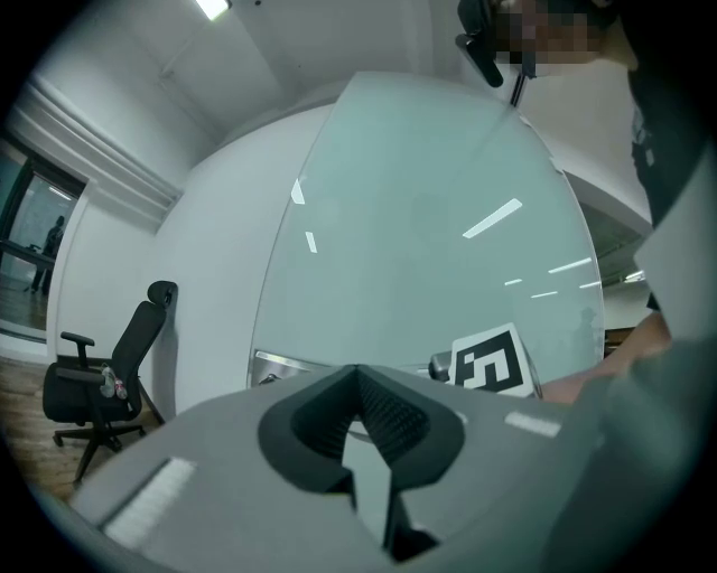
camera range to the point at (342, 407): 0.083 m.
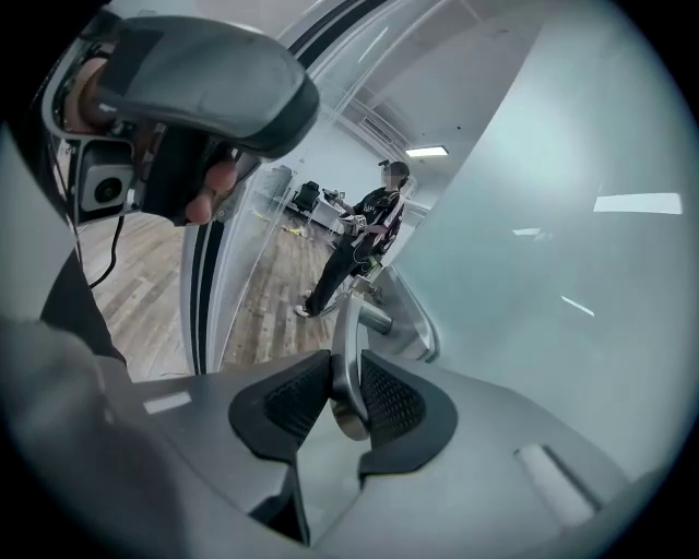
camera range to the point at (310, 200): 3.652 m.
